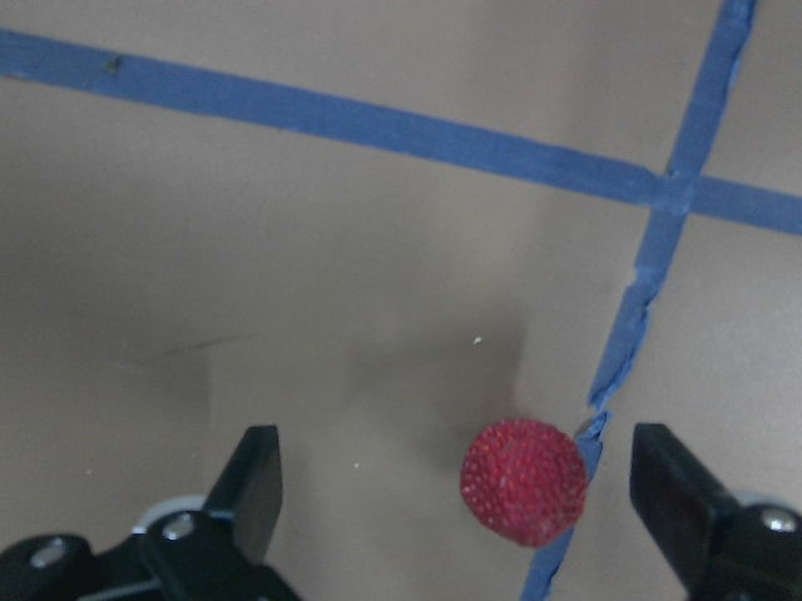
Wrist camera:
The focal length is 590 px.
the loose strawberry near (x=525, y=481) lateral offset relative to the gripper: 17 millimetres to the right
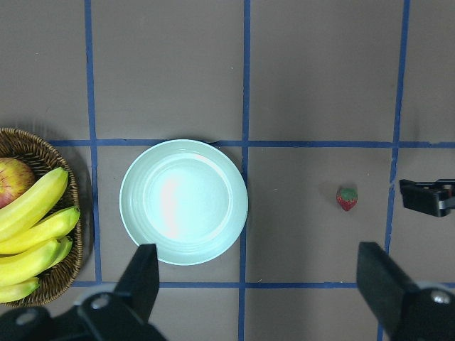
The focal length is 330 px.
the plate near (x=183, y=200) lateral offset relative to the gripper: 99 millimetres to the left
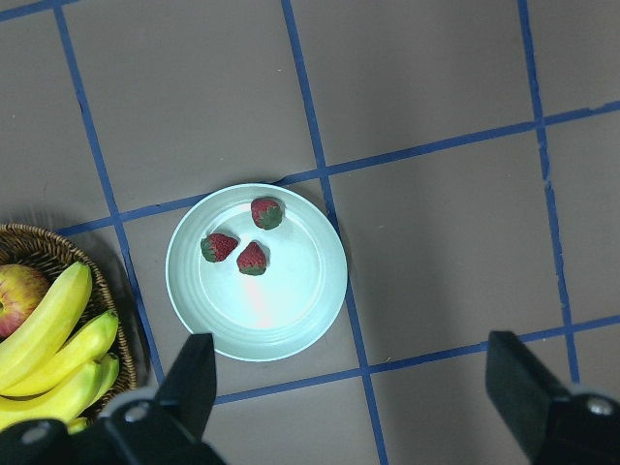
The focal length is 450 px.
the plate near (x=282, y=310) lateral offset relative to the gripper: 59 millimetres to the left
